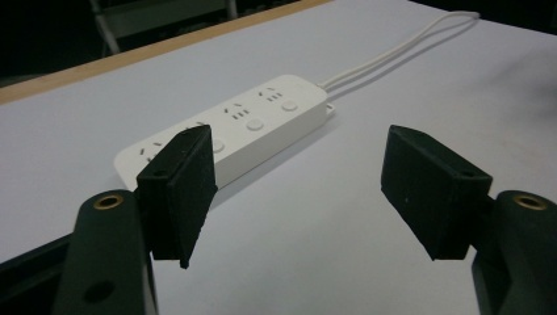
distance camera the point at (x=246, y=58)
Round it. about 43 centimetres
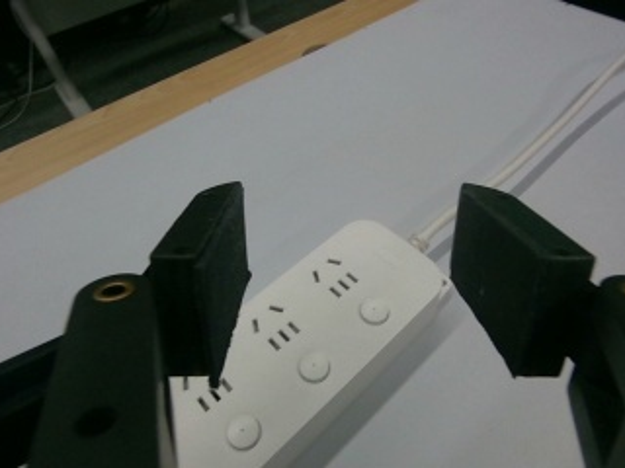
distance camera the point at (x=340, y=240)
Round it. about 25 centimetres
